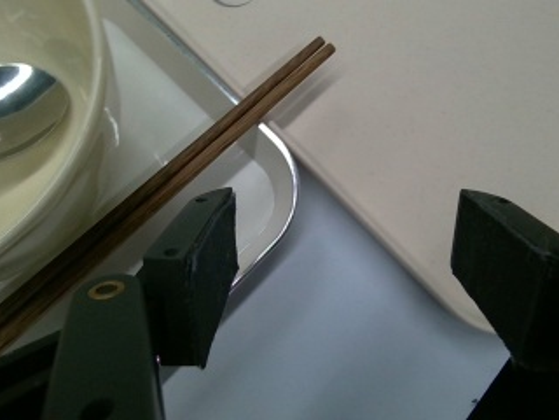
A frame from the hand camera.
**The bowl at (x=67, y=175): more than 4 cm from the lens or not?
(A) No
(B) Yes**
(B) Yes

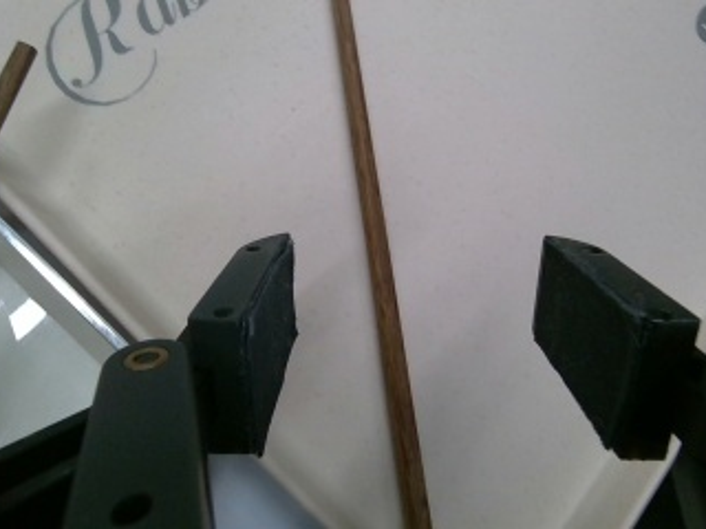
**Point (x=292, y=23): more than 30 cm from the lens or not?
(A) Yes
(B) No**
(B) No

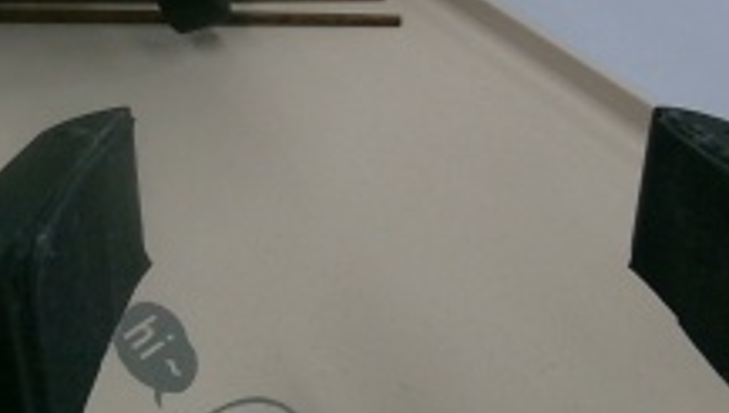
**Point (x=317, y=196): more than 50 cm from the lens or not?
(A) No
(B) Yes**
(A) No

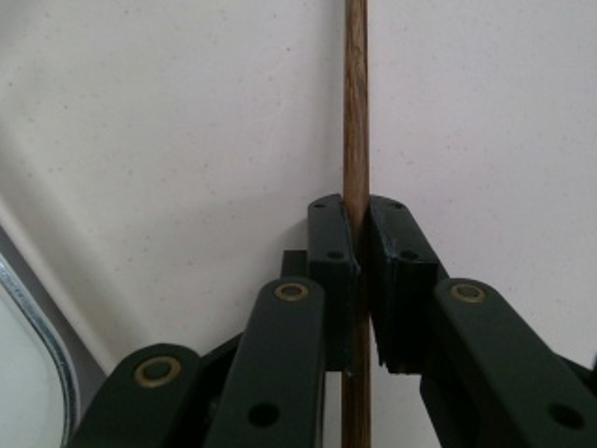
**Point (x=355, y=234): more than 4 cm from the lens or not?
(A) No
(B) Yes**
(B) Yes

